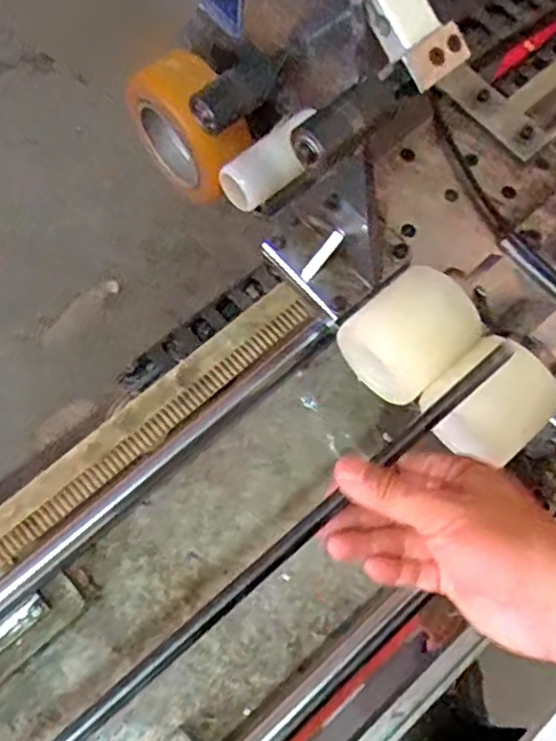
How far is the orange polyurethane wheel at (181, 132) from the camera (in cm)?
58.1
